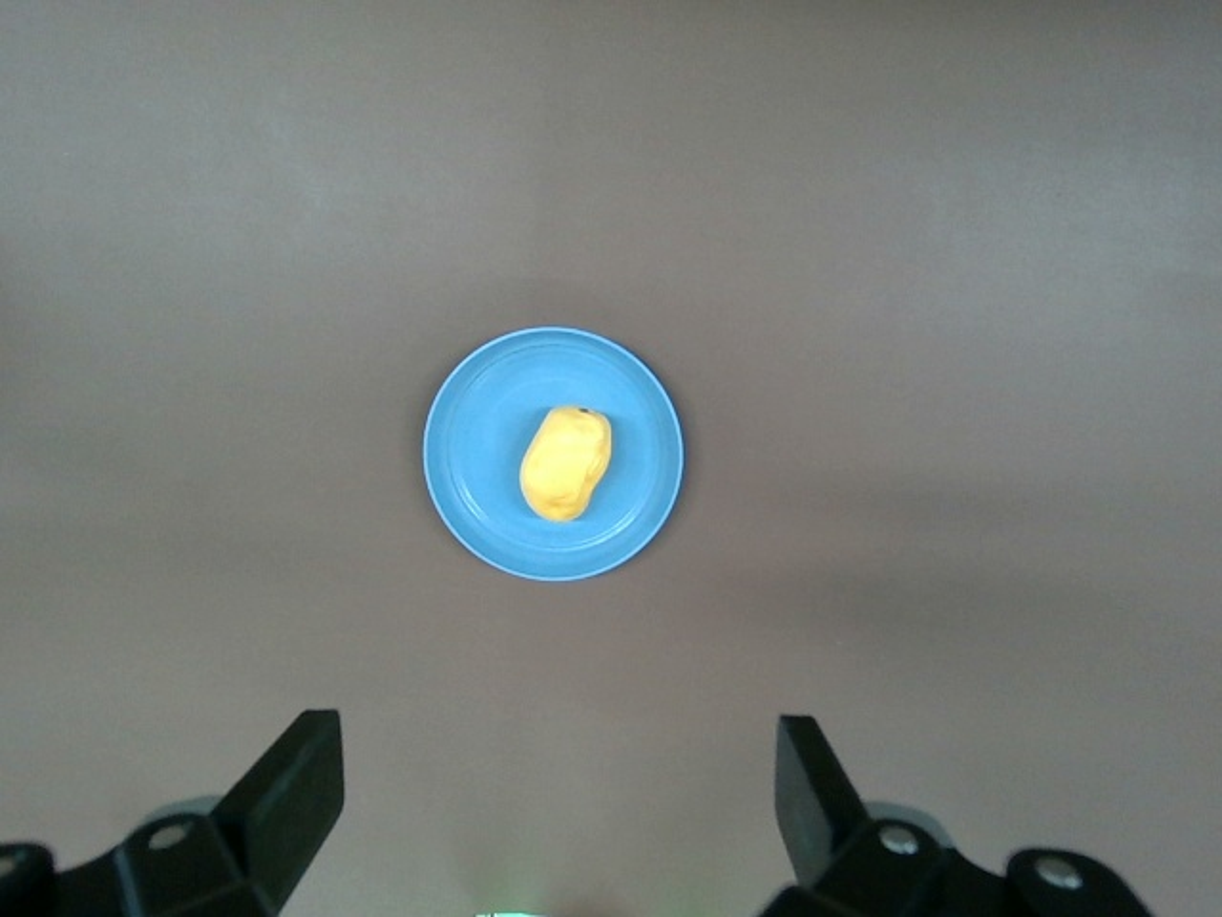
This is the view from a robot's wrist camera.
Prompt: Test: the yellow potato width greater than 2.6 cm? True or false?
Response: True.

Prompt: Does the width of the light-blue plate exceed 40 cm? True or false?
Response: False.

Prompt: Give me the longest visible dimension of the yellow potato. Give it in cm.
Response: I'd guess 8.8 cm.

